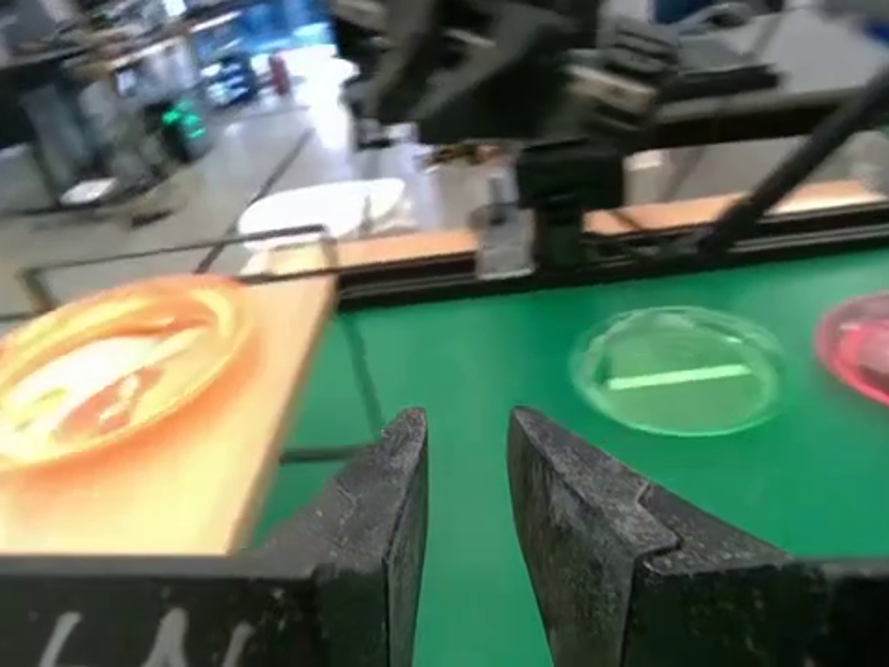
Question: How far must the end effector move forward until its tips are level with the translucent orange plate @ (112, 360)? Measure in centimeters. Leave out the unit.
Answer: 18.6

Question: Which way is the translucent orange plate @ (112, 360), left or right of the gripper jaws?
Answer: left

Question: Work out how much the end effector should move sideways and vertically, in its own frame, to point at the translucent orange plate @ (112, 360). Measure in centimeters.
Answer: left: 16.6, then down: 5.9

